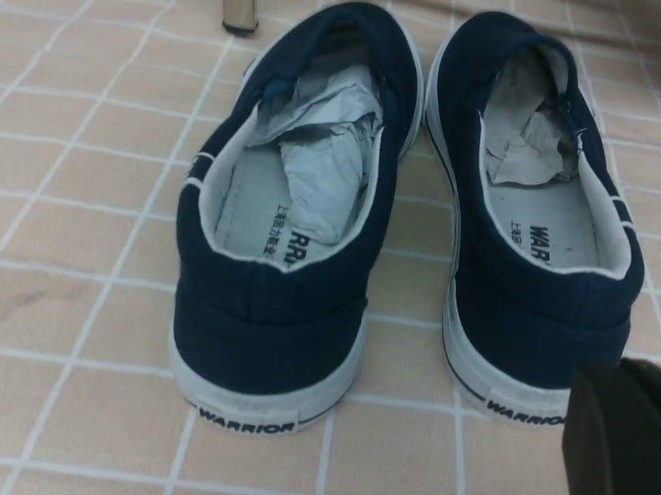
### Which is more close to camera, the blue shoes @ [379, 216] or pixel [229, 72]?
the blue shoes @ [379, 216]

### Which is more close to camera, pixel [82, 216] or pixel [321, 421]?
pixel [321, 421]

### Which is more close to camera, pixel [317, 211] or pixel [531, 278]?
pixel [531, 278]

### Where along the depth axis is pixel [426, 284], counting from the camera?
27.5 centimeters

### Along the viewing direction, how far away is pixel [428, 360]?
24.7 centimeters

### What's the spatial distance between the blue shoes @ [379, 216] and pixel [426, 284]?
7.6 centimeters

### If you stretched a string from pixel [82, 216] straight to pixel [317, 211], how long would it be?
10.7 centimeters

